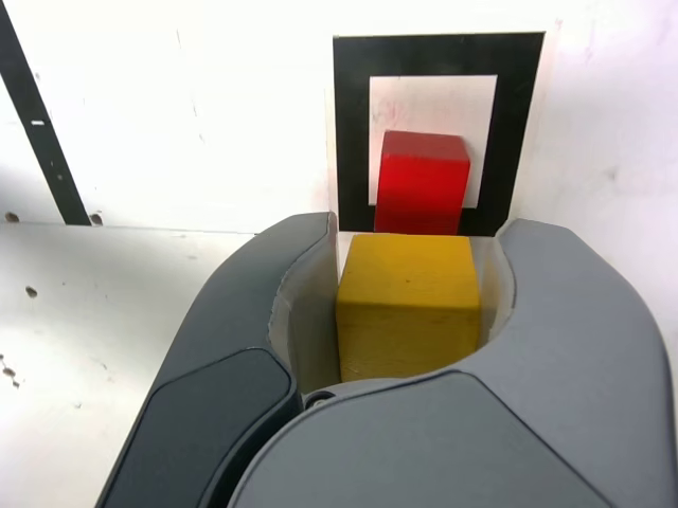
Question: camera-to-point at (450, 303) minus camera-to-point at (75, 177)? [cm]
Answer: -14.6 cm.

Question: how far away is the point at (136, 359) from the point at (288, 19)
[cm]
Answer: 28.7 cm.

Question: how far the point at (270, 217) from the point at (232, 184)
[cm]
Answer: 3.0 cm.

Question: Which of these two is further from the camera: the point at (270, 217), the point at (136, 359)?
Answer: The point at (136, 359).

